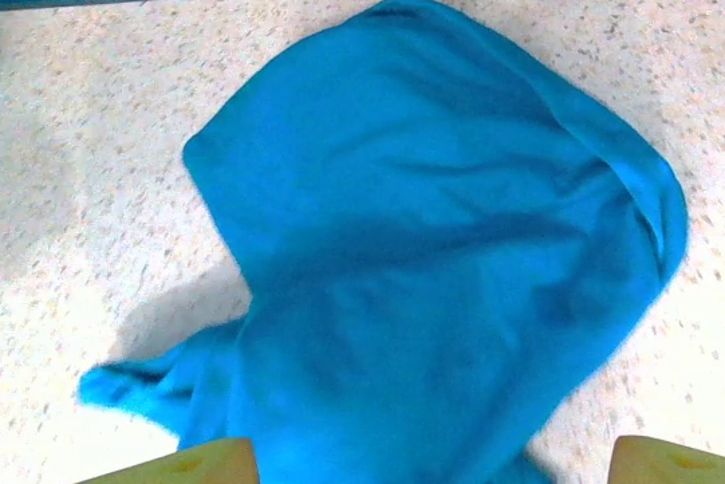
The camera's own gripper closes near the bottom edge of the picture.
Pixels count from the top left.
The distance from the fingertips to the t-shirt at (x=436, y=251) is 15.2 cm.
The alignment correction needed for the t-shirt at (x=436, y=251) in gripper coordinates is 0.3 cm right and 2.6 cm down.
